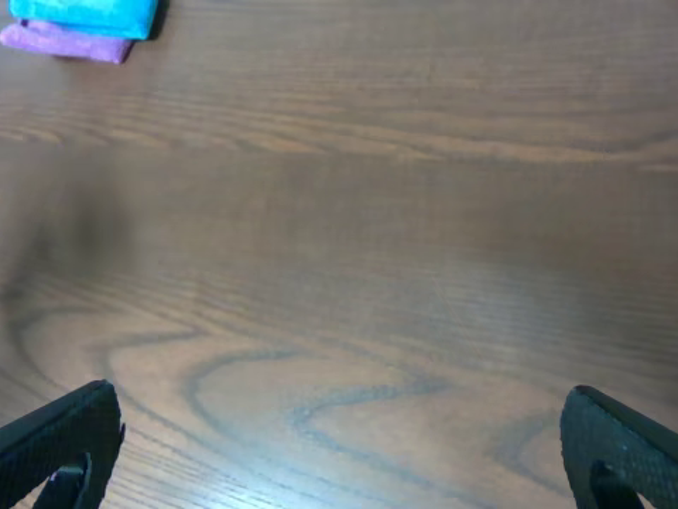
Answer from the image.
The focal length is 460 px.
<question>Looking at this photo, is the spot at (384, 89) or the spot at (598, 94) farther from where the picture was taken?</question>
<answer>the spot at (384, 89)</answer>
<question>i need the depth for the spot at (458, 436)</question>
<answer>294 mm</answer>
<question>Is the spot at (438, 68) less than 290 mm away from where the picture was taken? Answer yes or no.</question>
<answer>no</answer>
<question>What is the distance between the camera and the spot at (370, 190)?</question>
<answer>388 mm</answer>
<question>How far off is the spot at (552, 23) from whoever took this picture?</question>
<answer>409 mm</answer>
<question>how far is it the spot at (458, 436) to the spot at (370, 190)</question>
<answer>201 mm</answer>
<question>Checking: how far is the spot at (332, 130) from my camera right now?</question>
<answer>426 mm</answer>
